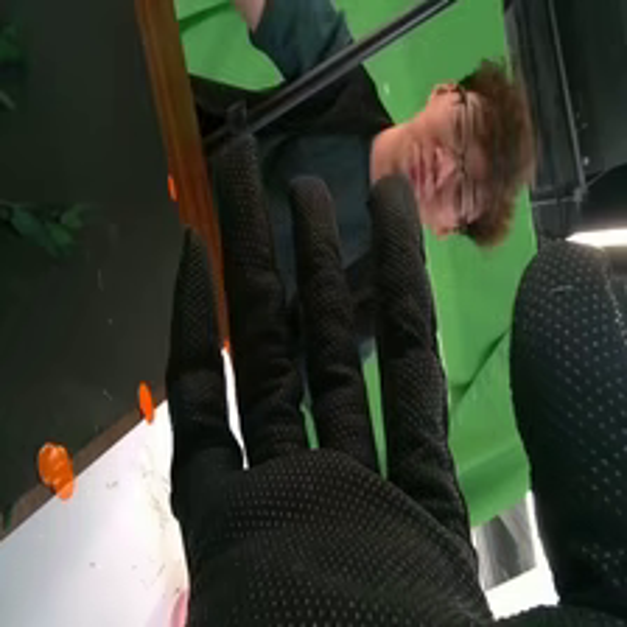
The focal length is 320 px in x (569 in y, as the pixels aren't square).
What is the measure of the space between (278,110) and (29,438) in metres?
0.436

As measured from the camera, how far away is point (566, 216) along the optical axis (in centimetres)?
243.1

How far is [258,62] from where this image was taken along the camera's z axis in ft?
4.104

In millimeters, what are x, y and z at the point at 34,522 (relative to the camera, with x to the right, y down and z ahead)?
(-144, 61, 161)

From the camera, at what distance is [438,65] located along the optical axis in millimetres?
1410

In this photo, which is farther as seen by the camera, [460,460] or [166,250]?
[460,460]

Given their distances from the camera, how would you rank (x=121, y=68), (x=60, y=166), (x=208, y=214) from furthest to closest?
(x=208, y=214), (x=121, y=68), (x=60, y=166)

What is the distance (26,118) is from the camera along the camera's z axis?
197 mm

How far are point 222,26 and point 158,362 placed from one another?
3.779ft

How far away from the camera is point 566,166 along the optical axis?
243.8 centimetres

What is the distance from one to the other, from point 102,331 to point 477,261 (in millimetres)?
1427

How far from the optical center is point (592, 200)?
7.837 ft

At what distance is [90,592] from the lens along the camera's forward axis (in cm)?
18.2

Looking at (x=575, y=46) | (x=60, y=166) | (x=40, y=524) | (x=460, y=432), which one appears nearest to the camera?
(x=40, y=524)

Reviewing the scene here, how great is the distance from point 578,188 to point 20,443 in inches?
124.78

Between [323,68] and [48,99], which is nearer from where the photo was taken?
[48,99]

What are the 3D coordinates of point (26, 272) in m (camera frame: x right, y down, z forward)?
(-0.165, -0.012, 0.179)

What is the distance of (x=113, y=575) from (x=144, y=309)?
0.409 feet

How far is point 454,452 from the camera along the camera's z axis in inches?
53.74

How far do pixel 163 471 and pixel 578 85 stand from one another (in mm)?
3237

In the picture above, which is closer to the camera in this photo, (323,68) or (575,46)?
(323,68)

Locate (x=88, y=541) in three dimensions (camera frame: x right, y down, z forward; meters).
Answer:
(-0.136, 0.077, 0.186)

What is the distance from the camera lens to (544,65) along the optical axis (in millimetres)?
2486
